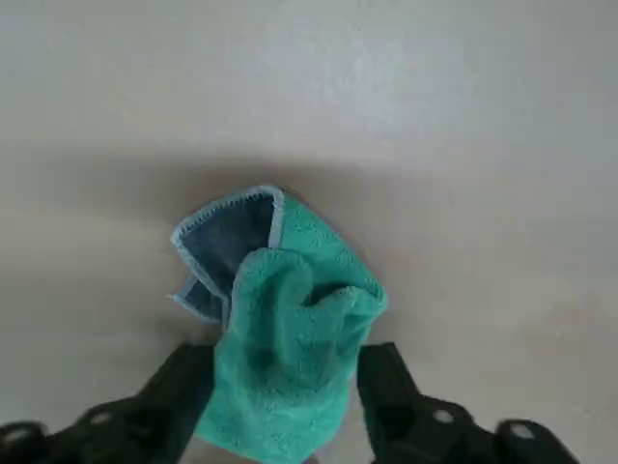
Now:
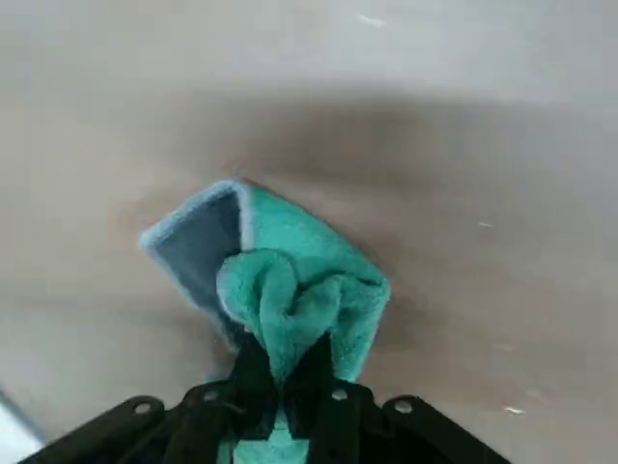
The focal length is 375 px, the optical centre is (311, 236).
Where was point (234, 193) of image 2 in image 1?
moved
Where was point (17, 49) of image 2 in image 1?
[524, 199]
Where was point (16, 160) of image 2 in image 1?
[480, 282]
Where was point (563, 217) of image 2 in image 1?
out of view
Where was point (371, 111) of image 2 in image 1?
out of view
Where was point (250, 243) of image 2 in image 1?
moved
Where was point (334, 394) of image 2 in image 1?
on the gripper
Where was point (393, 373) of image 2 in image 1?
out of view
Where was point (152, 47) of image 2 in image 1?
out of view
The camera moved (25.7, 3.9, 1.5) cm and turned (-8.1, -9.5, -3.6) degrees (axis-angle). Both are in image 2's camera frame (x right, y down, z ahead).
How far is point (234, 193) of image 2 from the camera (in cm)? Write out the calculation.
Match in image 1: it moved, so can't triangulate
Depth by eye ≈ 15.3 cm
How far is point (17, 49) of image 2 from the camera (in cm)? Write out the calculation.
Match in image 1: (524, 199)
Lens distortion: small
Without the rotation = (524, 199) rotated by (8.1, 9.5, 3.6) degrees = (626, 154)
Disparity in x = 626 - 17 = 609 px
Pixels from centre = 626 - 311 = 315 px
Depth = (focal length × move right - pixels from centre × move ahead) / disparity = (375 × 25.7 - 315 × 1.5) / 609 = (9637.5 - 472.5) / 609 = 9165 / 609 = 15.0 cm
